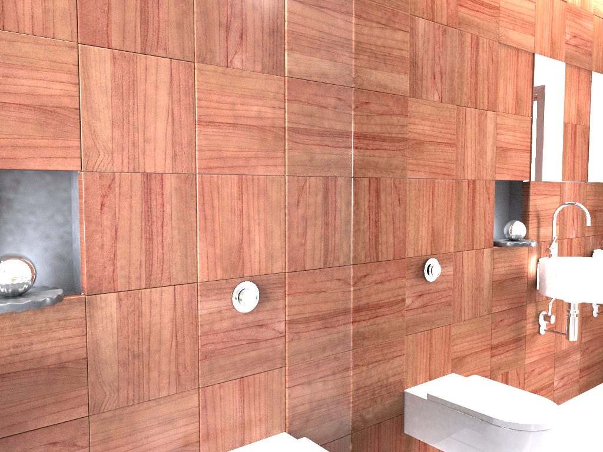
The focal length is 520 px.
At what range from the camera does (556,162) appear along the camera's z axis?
130 centimetres

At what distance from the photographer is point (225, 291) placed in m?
1.59

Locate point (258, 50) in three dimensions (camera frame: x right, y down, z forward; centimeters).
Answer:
(-13, -54, 161)

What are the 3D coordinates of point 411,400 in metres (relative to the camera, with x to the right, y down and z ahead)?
(0.36, 0.57, 1.70)

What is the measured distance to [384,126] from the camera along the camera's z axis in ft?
5.74

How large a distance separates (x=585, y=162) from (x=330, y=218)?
82 centimetres

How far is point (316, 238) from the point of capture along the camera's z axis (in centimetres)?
179

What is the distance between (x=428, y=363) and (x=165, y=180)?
979 mm

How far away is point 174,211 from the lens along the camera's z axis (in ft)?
4.85

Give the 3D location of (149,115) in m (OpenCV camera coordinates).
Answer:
(-0.41, -0.30, 1.42)

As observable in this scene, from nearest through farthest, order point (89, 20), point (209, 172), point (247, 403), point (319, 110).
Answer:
point (89, 20) → point (209, 172) → point (247, 403) → point (319, 110)

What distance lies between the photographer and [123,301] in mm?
1404

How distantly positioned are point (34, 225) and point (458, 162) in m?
1.18

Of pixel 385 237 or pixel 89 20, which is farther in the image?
pixel 385 237

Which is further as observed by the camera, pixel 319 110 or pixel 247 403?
pixel 319 110

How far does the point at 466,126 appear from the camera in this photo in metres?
1.50

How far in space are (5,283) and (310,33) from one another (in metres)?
1.17

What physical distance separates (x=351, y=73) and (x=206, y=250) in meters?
0.82

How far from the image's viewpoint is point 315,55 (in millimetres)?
1746

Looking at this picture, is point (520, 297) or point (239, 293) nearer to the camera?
point (520, 297)

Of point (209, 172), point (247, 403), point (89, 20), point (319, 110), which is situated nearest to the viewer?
point (89, 20)

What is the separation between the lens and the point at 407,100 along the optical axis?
167 cm

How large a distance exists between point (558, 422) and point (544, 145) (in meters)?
0.71
